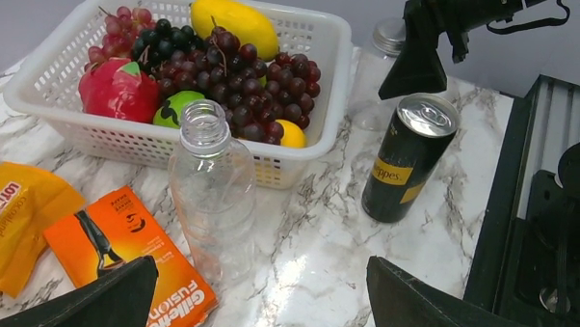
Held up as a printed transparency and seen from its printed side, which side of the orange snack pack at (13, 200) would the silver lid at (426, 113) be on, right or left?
Right.
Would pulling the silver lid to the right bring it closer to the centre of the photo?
No.
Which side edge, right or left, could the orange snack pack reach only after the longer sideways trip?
Right.
